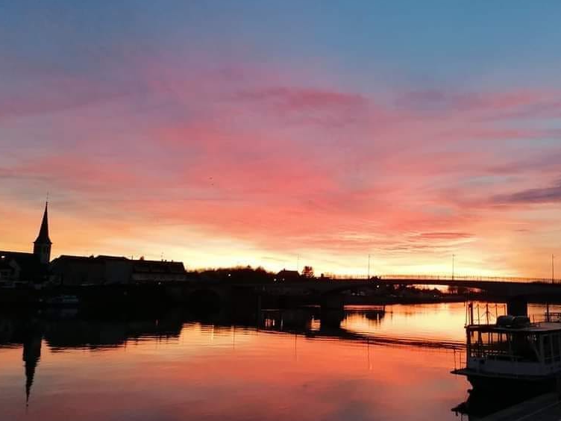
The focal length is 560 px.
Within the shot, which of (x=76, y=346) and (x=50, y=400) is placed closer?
(x=50, y=400)

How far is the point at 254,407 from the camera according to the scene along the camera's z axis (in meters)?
41.1

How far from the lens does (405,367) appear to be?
212 ft

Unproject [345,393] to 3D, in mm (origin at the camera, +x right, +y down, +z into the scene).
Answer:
(5490, 15495, 47410)

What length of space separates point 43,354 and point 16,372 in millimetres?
13827

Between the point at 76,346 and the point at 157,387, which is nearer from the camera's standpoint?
the point at 157,387

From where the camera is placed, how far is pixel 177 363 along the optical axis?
213 feet

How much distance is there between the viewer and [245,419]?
37.1m

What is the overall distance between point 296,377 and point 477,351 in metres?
19.0

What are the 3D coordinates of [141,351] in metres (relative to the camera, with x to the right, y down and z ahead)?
(-18.11, 18.46, 74.98)

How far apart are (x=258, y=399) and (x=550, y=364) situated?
2250 cm

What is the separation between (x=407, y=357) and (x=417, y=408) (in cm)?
3562

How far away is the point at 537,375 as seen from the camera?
39.7 metres

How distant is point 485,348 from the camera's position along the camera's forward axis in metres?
45.1

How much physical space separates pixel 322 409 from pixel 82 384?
71.8ft

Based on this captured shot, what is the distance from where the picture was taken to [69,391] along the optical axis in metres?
46.2

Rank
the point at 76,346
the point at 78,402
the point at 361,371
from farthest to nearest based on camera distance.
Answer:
1. the point at 76,346
2. the point at 361,371
3. the point at 78,402

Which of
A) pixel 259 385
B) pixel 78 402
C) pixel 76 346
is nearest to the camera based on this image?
pixel 78 402

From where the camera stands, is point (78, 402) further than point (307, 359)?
No

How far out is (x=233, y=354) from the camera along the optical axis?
74.2 meters

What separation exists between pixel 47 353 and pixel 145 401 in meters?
31.9

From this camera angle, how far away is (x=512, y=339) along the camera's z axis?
43311mm

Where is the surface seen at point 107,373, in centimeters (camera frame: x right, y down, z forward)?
(-1667, 1579, 5556)
